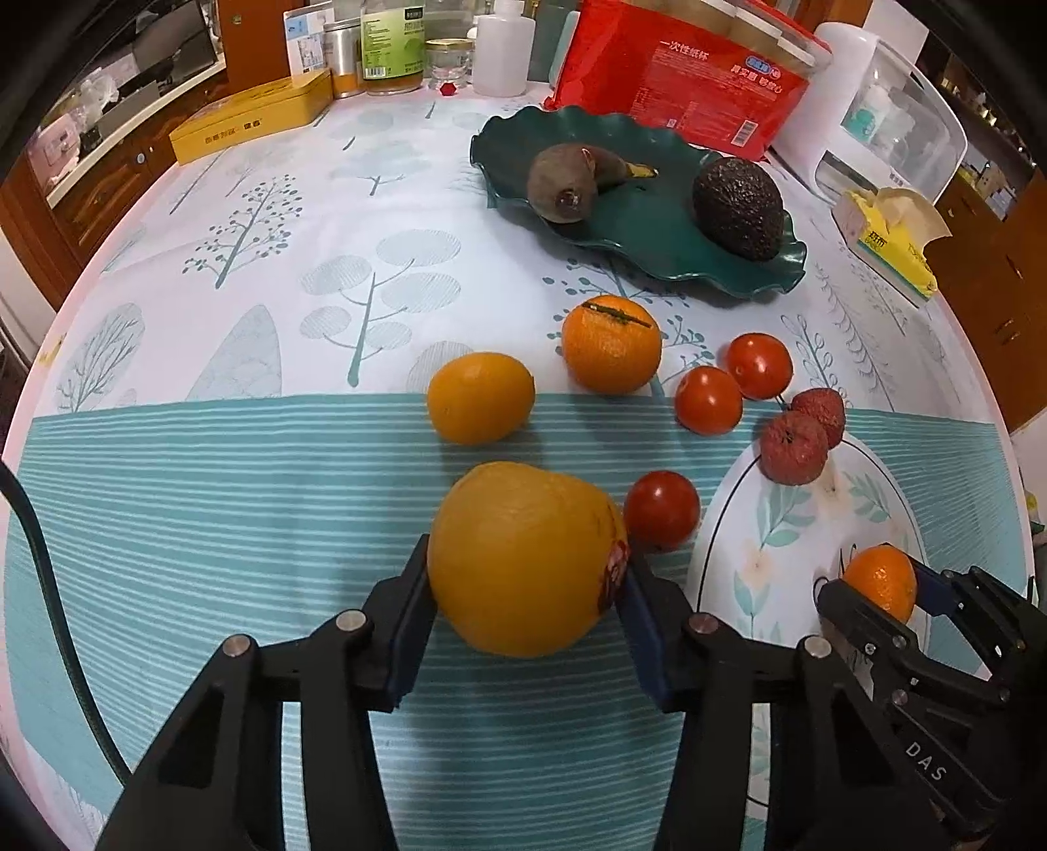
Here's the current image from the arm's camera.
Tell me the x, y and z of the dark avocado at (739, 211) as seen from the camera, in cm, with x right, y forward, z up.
(12.9, 18.3, 13.7)
